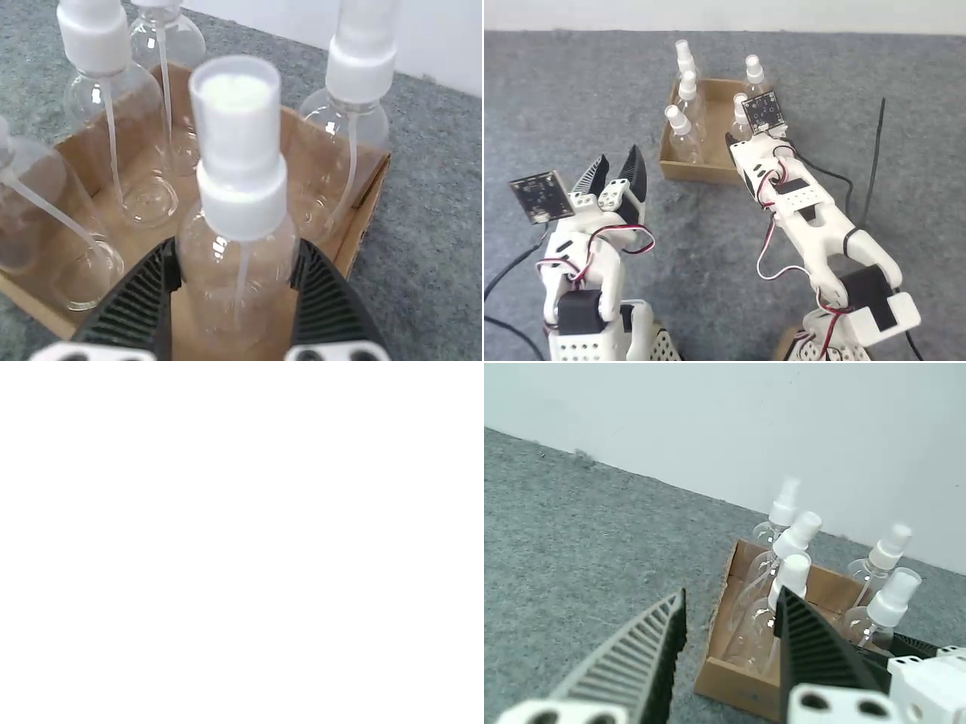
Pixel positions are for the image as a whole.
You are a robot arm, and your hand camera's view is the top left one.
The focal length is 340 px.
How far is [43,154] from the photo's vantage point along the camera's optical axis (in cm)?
11.7

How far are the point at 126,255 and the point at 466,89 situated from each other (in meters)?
0.327

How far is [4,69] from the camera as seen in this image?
0.287 metres

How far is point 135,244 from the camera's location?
201 mm

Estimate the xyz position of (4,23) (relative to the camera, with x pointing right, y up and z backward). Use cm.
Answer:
(-23.9, 15.5, -32.8)

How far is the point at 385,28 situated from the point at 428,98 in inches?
9.46

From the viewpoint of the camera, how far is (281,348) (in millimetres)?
173

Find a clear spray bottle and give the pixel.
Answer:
(238, 196)

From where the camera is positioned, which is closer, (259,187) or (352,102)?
(259,187)

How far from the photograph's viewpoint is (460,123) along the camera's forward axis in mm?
296

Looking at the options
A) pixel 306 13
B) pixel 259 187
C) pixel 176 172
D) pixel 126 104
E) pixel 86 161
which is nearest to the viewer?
pixel 259 187

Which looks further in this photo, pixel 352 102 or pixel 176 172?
pixel 176 172

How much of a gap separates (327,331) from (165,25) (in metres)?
0.148

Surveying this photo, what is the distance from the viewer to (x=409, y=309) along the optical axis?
7.69 inches

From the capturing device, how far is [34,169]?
11.2 cm

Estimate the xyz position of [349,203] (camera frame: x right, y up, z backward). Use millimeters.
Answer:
(64, -15, -215)

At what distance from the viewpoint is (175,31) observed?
6.61 inches

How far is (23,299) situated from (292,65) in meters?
0.279
